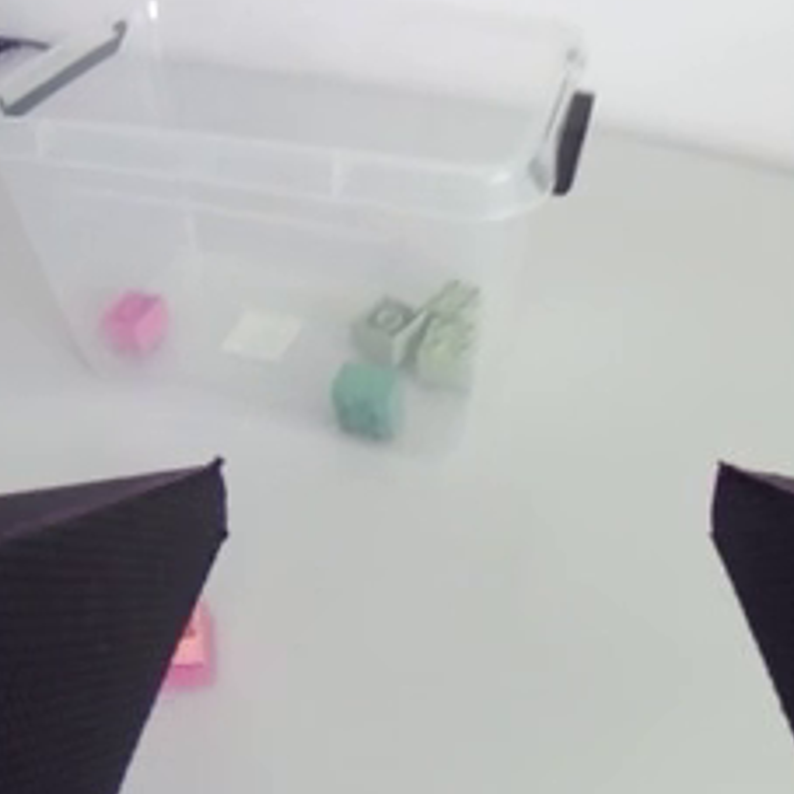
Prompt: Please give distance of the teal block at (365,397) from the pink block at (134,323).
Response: 128 millimetres

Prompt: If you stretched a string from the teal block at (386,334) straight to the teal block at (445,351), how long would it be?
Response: 27 millimetres

